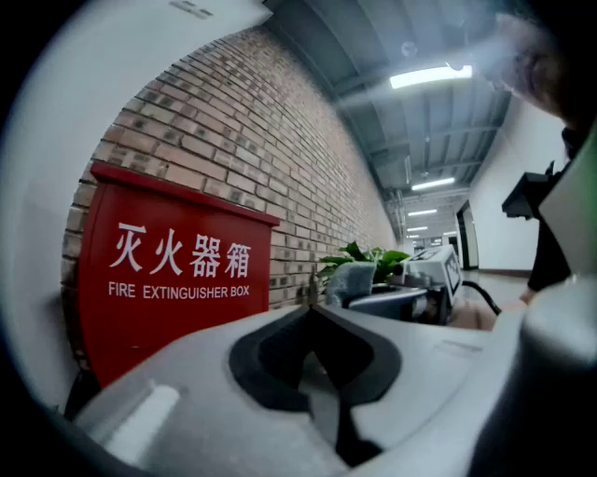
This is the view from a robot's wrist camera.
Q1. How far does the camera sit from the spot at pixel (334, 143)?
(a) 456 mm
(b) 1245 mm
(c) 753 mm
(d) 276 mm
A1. b

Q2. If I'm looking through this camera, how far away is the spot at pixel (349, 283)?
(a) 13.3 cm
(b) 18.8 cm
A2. a

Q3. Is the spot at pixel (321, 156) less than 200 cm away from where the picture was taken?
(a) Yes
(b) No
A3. a

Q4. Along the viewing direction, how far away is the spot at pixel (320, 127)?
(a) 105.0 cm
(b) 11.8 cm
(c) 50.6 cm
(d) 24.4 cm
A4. a

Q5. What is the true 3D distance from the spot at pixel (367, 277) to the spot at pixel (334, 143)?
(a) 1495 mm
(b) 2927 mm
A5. a

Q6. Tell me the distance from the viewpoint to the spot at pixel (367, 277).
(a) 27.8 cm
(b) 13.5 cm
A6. b

